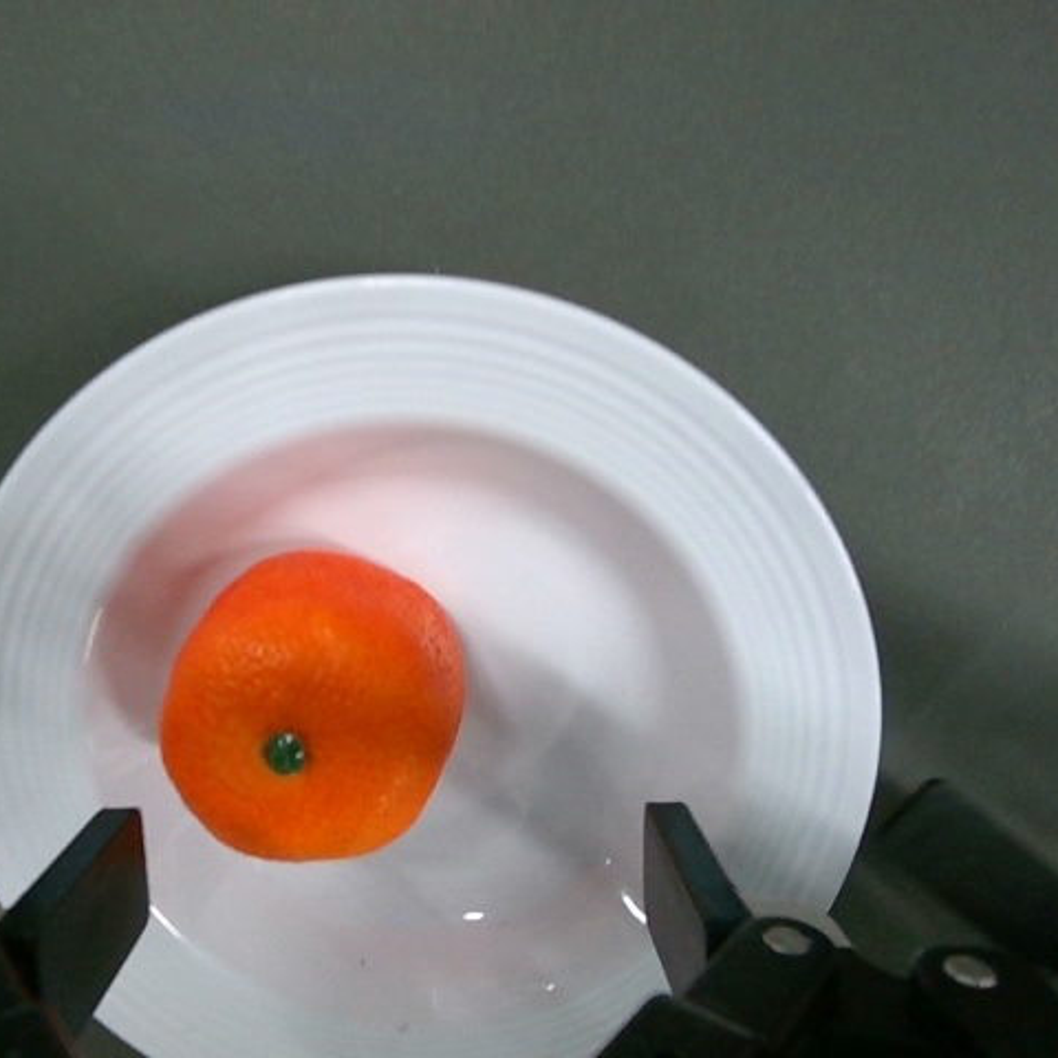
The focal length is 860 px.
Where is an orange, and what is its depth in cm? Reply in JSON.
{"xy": [316, 695], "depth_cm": 17.3}
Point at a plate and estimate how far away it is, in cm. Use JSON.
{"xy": [638, 567], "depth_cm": 20.2}
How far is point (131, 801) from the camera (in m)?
0.22
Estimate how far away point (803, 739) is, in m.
0.20
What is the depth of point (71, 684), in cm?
20.4
